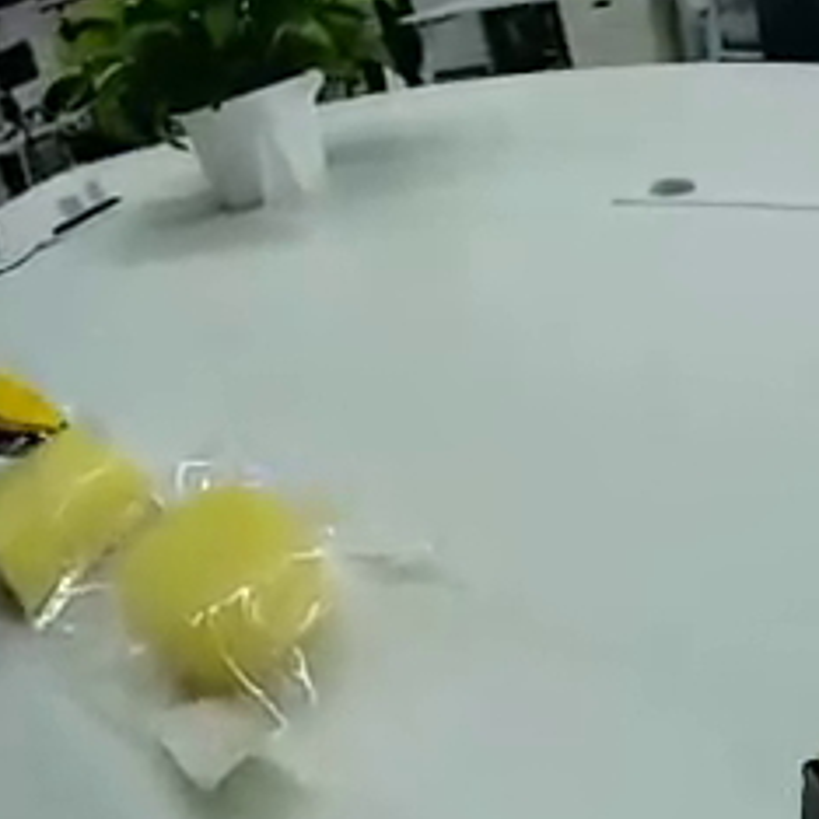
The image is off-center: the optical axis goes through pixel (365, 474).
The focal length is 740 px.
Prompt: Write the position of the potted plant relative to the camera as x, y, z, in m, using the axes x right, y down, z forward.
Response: (-0.152, -0.404, 0.662)

